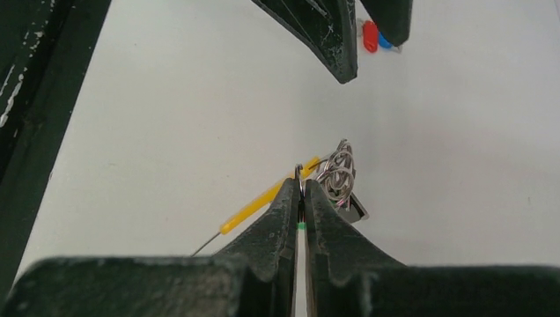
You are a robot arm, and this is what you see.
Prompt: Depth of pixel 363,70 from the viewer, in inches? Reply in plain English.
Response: I'd estimate 17.5 in.

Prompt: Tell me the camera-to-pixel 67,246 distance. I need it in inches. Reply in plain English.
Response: Approximately 11.4 in.

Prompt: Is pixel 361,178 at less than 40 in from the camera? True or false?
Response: true

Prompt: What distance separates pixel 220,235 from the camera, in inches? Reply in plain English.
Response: The depth is 12.9 in.

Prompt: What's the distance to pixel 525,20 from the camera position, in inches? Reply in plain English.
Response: Close to 24.0 in.

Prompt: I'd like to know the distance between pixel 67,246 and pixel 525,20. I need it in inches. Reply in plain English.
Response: Estimated: 28.5 in.

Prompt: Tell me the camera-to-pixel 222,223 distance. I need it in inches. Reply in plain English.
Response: 13.0 in from the camera.

